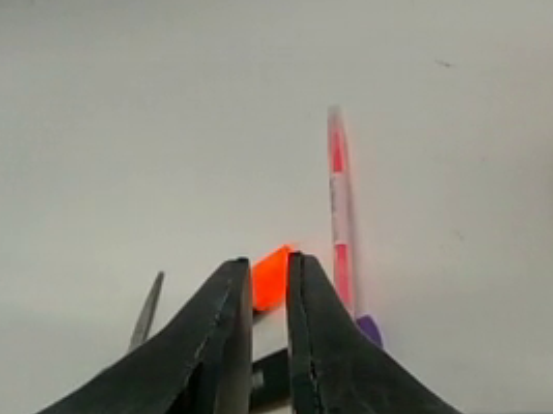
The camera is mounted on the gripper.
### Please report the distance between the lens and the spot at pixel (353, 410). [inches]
3.1 inches

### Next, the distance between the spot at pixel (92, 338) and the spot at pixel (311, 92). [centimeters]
21.7 centimeters

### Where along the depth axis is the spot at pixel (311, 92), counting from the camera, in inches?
20.5 inches

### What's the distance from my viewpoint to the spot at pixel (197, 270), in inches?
20.3 inches

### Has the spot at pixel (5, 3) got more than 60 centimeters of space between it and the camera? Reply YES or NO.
YES

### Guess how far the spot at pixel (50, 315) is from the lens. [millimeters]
582 millimeters

